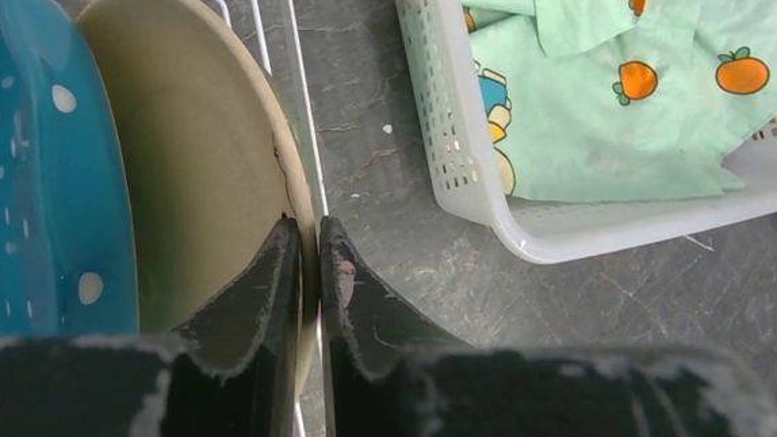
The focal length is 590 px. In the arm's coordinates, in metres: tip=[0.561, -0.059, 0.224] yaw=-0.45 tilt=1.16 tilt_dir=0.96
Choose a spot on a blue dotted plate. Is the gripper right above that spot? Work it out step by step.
Blue dotted plate: pixel (45, 207)
Spot straight below the gripper: (182, 272)
Error right in the image ≈ -0.063 m
Error up in the image ≈ 0.004 m
Image right, in the arm's axes = (cos(yaw), sin(yaw)) = (cos(-0.45), sin(-0.45)) = (0.900, -0.435)
Image up, in the arm's axes = (-sin(yaw), cos(yaw)) = (0.435, 0.900)
Move = error right * image right + error up * image up = -0.063 * (0.900, -0.435) + 0.004 * (0.435, 0.900) = (-0.055, 0.031) m
Target = tip + move = (0.561, -0.059) + (-0.055, 0.031) = (0.506, -0.028) m
Length of the move = sqrt((-0.055)^2 + 0.031^2) = 0.063 m
Lined up (within 0.02 m)? 0.063 >= 0.02, so no
